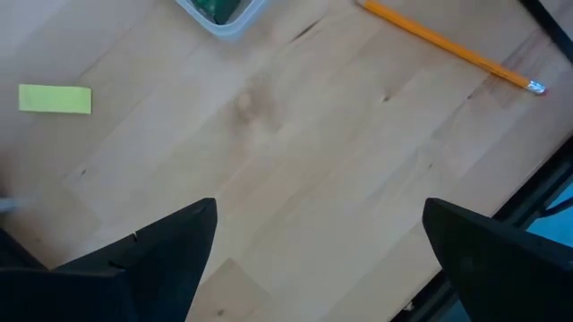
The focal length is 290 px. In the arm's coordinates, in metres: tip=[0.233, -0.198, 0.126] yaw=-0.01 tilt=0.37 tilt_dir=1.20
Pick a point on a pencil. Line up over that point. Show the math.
Pencil: pixel (448, 45)
Spot straight below the gripper: (279, 186)
Gap right in the picture ~ 0.147 m
Gap up in the picture ~ 0.122 m
Picture right, in the arm's axes = (cos(yaw), sin(yaw)) = (cos(-0.01), sin(-0.01)) = (1.000, -0.010)
Picture up, in the arm's axes = (-sin(yaw), cos(yaw)) = (0.010, 1.000)
Move = gap right * picture right + gap up * picture up = 0.147 * (1.000, -0.010) + 0.122 * (0.010, 1.000) = (0.148, 0.121) m
Target = tip + move = (0.233, -0.198) + (0.148, 0.121) = (0.381, -0.077) m
Distance to move = sqrt(0.148**2 + 0.121**2) = 0.191 m
Lined up to begin with (within 0.02 m)? 0.191 >= 0.02, so no
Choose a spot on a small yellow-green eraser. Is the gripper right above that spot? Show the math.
Small yellow-green eraser: pixel (42, 98)
Spot straight below the gripper: (279, 186)
Gap right in the picture ~ -0.186 m
Gap up in the picture ~ 0.071 m
Picture right, in the arm's axes = (cos(yaw), sin(yaw)) = (cos(-0.01), sin(-0.01)) = (1.000, -0.010)
Picture up, in the arm's axes = (-sin(yaw), cos(yaw)) = (0.010, 1.000)
Move = gap right * picture right + gap up * picture up = -0.186 * (1.000, -0.010) + 0.071 * (0.010, 1.000) = (-0.185, 0.073) m
Target = tip + move = (0.233, -0.198) + (-0.185, 0.073) = (0.048, -0.125) m
Distance to move = sqrt((-0.185)**2 + 0.073**2) = 0.199 m
Lined up (within 0.02 m)? 0.199 >= 0.02, so no
